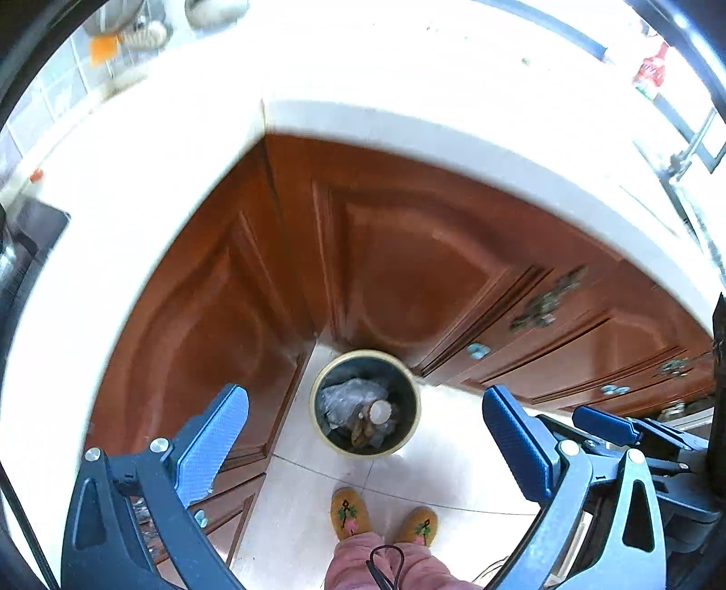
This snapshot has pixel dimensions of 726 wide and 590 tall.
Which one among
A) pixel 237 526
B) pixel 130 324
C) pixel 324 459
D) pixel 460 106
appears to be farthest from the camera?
pixel 324 459

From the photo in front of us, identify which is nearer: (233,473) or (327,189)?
(327,189)

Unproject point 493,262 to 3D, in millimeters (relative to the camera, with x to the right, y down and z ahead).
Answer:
(138, -46, 265)

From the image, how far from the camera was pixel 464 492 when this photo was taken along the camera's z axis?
686mm

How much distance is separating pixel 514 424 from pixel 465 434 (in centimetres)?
81.7

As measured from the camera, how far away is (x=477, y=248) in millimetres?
258

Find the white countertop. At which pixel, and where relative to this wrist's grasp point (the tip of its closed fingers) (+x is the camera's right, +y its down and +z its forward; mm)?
(408, 68), offset (48, -275, 71)

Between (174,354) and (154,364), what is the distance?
0.090ft

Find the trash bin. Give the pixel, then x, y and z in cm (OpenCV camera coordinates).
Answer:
(365, 403), at (1.0, 22.4, 62.3)

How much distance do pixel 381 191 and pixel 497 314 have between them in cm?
22.3

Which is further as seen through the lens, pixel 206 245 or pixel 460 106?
pixel 206 245

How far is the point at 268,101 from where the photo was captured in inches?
6.70

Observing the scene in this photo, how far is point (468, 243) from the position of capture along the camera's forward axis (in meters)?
0.259

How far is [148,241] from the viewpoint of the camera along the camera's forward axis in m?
0.126

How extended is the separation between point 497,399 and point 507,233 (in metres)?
0.182

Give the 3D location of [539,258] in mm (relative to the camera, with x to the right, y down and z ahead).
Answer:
(172, -47, 229)

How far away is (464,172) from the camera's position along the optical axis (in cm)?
18.3

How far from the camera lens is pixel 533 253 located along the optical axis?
0.226 meters

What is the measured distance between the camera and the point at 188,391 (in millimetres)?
248
